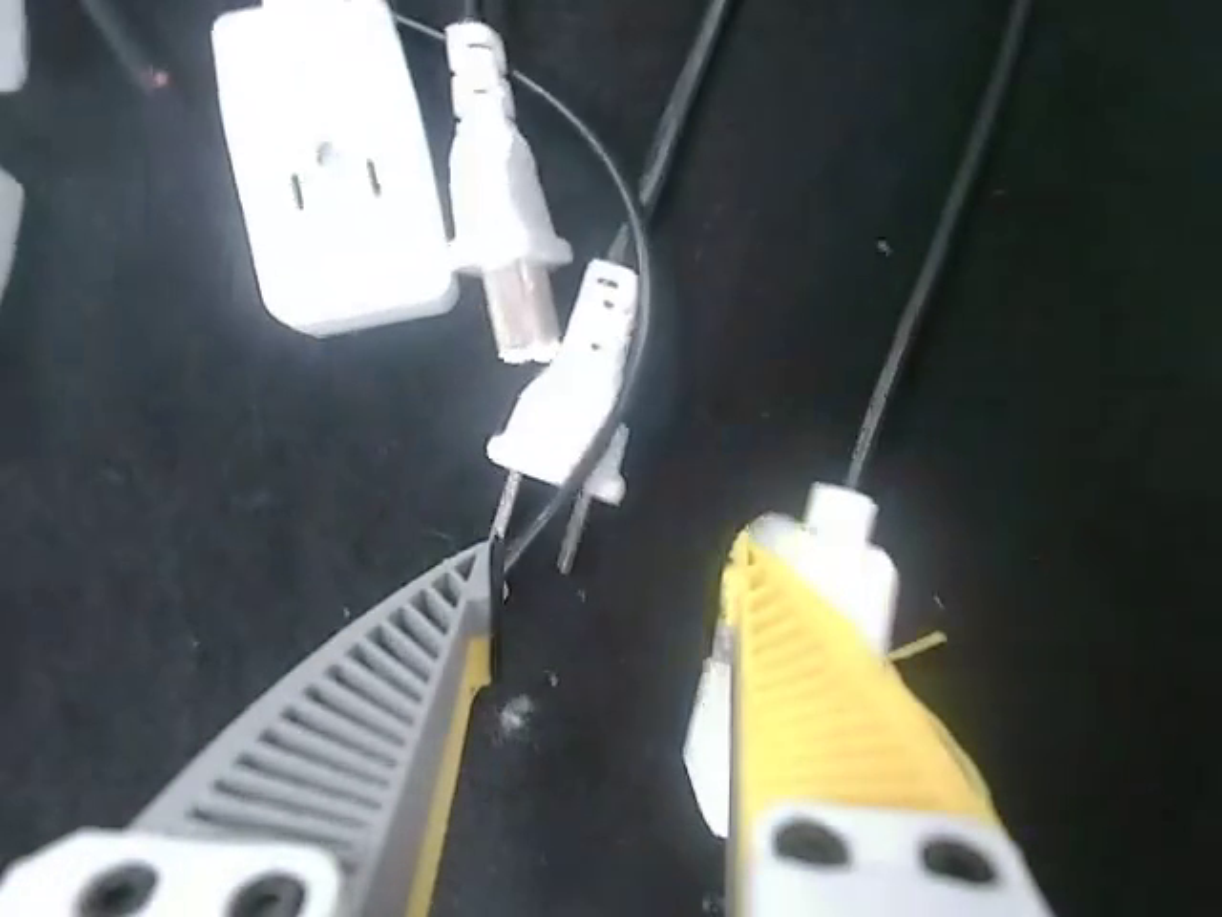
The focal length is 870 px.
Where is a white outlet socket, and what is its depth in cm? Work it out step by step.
Location: (337, 163)
Endpoints: (235, 183), (425, 142)
Apparent span = √((425 − 235)² + (183 − 142)²) = 194 px
Real span ≈ 3.0 cm
Distance from the camera = focal length × real span ÷ apparent span = 870 × 3.0 ÷ 194 = 13.5 cm
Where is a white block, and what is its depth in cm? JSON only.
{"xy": [842, 532], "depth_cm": 14.3}
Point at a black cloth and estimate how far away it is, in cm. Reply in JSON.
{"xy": [1072, 287], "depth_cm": 15.3}
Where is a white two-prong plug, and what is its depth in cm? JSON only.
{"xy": [569, 381], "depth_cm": 14.7}
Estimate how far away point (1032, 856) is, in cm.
15.8
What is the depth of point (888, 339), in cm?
15.5
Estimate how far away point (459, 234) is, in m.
0.138
